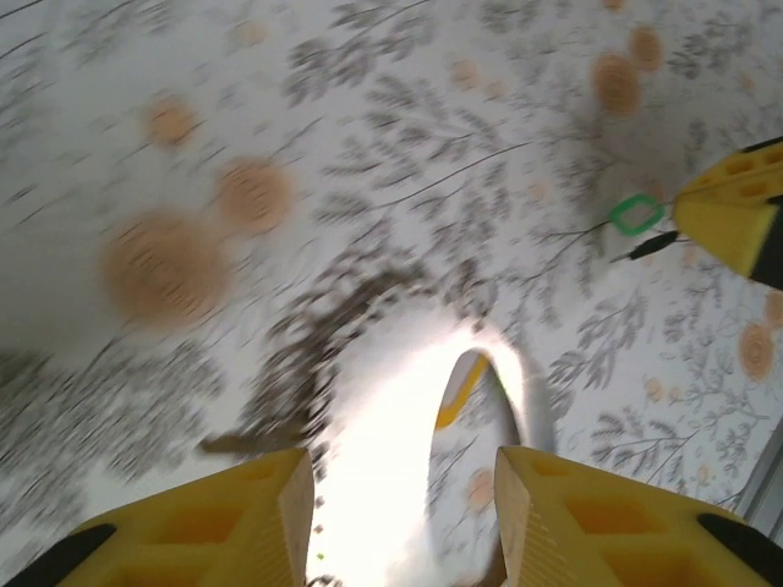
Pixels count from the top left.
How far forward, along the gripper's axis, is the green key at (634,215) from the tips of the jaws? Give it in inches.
7.8 in.

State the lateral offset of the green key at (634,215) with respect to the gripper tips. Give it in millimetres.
136 mm to the right.

